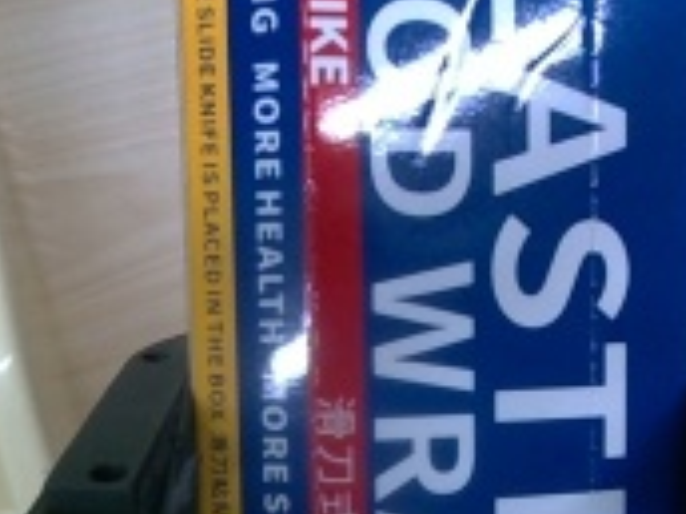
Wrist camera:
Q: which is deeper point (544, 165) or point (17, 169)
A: point (17, 169)
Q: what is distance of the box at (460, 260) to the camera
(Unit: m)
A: 0.086 m
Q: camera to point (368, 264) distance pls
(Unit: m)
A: 0.085 m
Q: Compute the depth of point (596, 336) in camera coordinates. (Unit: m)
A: 0.087 m
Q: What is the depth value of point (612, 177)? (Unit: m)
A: 0.087 m
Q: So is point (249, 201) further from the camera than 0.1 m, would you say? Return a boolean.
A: false
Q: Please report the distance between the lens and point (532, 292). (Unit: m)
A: 0.087 m
